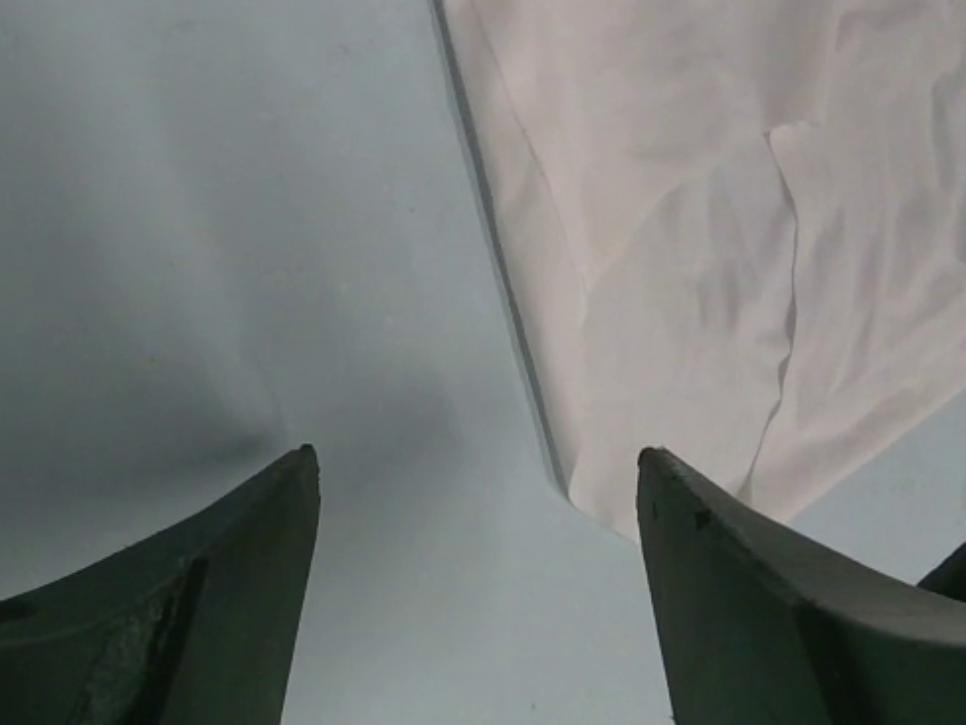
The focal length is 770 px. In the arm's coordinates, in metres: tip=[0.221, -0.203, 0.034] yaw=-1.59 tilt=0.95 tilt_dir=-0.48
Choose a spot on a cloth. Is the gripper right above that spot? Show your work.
Cloth: pixel (757, 107)
Going straight down, the gripper lands at: (415, 440)
Offset right in the image ≈ 0.109 m
Offset up in the image ≈ 0.087 m
Image right, in the arm's axes = (cos(yaw), sin(yaw)) = (cos(-1.59), sin(-1.59)) = (-0.019, -1.000)
Image up, in the arm's axes = (-sin(yaw), cos(yaw)) = (1.000, -0.019)
Move = offset right × image right + offset up × image up = 0.109 × (-0.019, -1.000) + 0.087 × (1.000, -0.019) = (0.085, -0.111) m
Goal = tip + move = (0.221, -0.203) + (0.085, -0.111) = (0.306, -0.314) m
Length of the move = √(0.085² + (-0.111)²) = 0.140 m
Lined up (within 0.02 m)? 0.140 ≥ 0.02, so no
